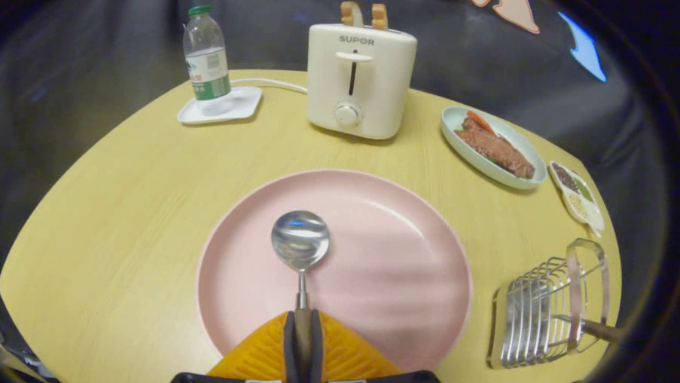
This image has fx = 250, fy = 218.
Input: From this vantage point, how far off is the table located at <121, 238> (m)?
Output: The depth is 0.180 m.
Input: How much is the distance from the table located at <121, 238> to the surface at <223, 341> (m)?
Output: Approximately 0.177 m.
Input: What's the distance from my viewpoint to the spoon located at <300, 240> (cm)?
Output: About 18.7 cm.
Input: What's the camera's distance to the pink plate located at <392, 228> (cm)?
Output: It's 21.5 cm away.
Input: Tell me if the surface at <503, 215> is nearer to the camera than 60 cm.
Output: Yes.
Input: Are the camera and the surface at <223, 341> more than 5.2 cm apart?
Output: Yes.
